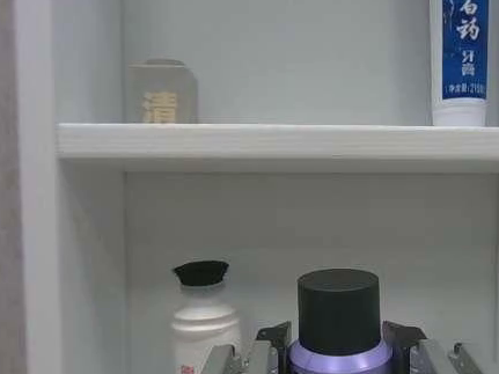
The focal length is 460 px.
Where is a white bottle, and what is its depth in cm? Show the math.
Location: (206, 322)
Edges: (173, 335), (239, 330)
Apparent size = sqrt((239 - 173)^2 + (335 - 330)^2) = 66 px
Actual size ≈ 3.7 cm
Distance from the camera = focal length * actual size / apparent size = 460 * 3.7 / 66 = 25.8 cm
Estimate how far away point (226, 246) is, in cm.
32.4
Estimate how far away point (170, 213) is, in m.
0.320
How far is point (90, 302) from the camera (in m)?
0.260
